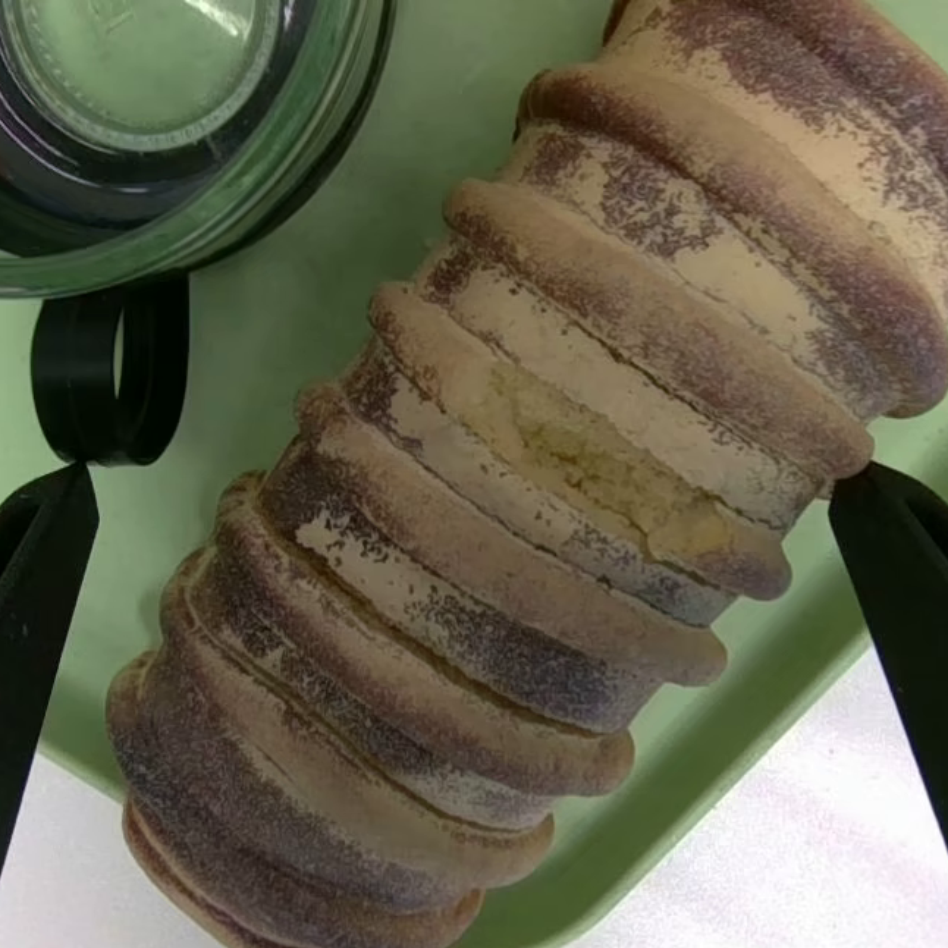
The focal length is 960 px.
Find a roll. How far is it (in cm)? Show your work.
Location: (546, 485)
Edge pixels: (369, 334), (720, 616)
Span in pixels = √((720 - 369)² + (616 - 334)²) = 450 px
True span ≈ 5.7 cm
Depth = focal length · true span / span in pixels = 960 · 5.7 / 450 = 12.2 cm
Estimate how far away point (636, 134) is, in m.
0.105
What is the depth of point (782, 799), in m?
0.168
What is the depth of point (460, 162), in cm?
13.9
